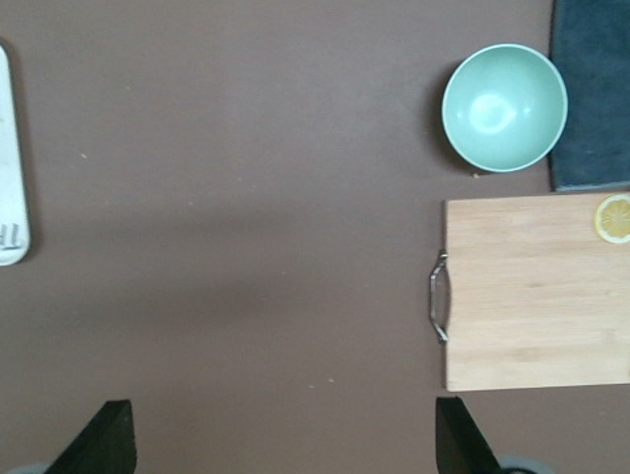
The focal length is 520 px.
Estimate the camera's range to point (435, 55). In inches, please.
The camera is 22.7 inches from point (435, 55).
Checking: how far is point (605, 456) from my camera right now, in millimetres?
Approximately 659 millimetres.
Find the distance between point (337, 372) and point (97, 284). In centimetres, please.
Looks like 31.0 centimetres.
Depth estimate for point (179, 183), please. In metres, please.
I'd estimate 0.599 metres.
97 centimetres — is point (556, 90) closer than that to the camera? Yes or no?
Yes
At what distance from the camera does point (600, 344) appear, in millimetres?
Roughly 626 millimetres.
